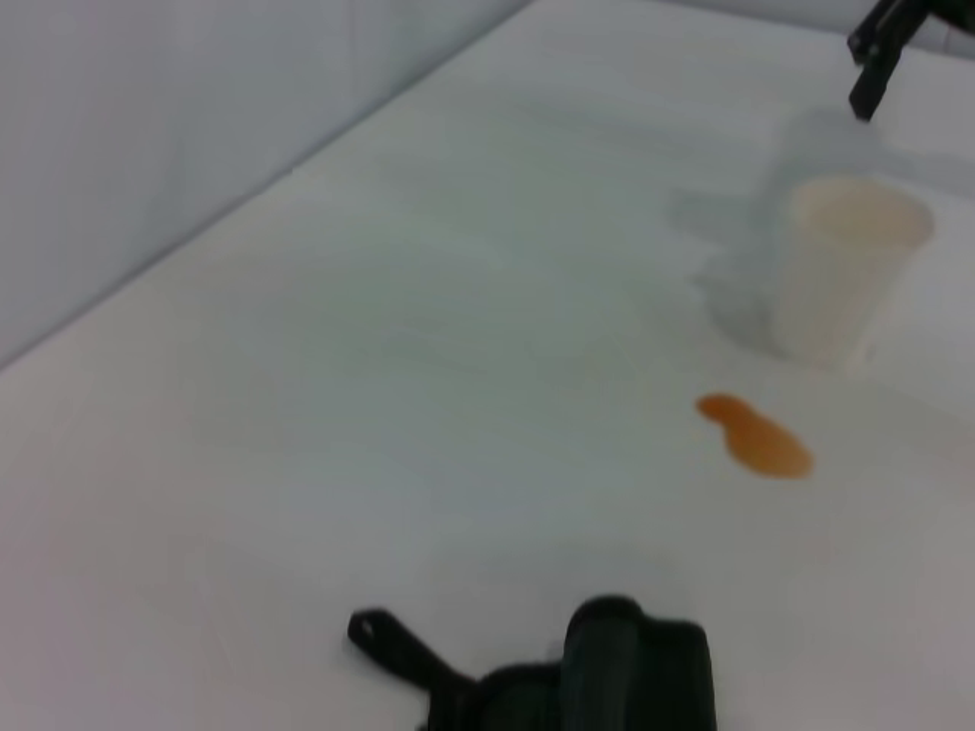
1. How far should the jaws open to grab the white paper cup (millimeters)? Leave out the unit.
56
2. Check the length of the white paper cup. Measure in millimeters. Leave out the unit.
96
